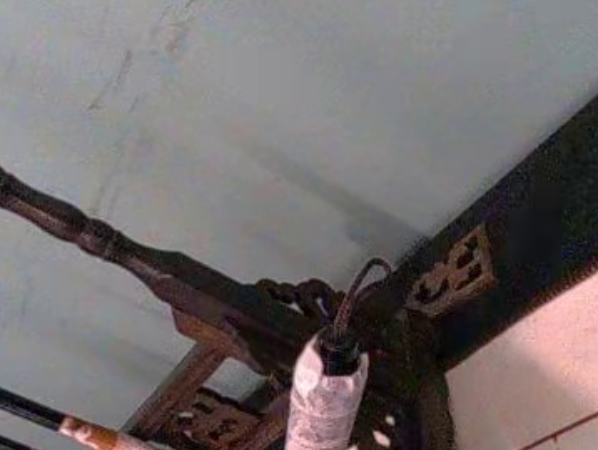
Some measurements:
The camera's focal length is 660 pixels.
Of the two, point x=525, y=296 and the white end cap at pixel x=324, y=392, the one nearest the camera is the white end cap at pixel x=324, y=392.
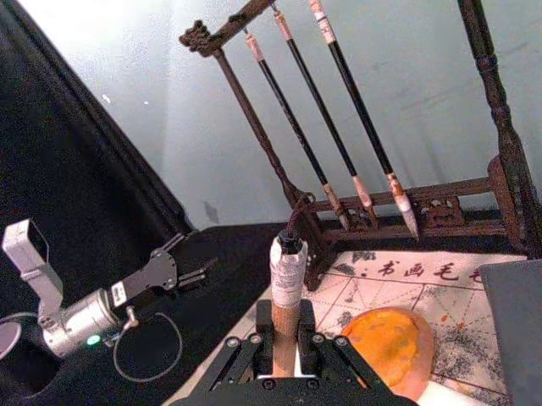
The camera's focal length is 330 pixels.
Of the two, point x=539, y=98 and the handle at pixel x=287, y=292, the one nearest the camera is the handle at pixel x=287, y=292.
